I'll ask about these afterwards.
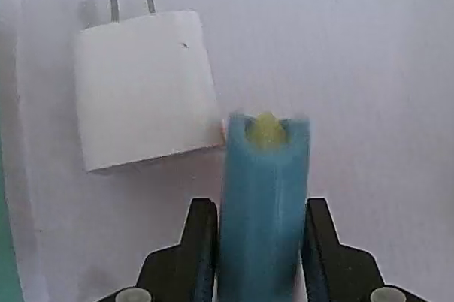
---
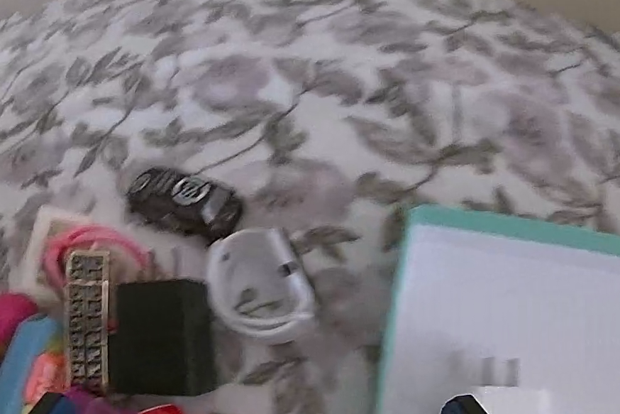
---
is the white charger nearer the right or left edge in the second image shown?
right
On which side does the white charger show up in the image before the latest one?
left
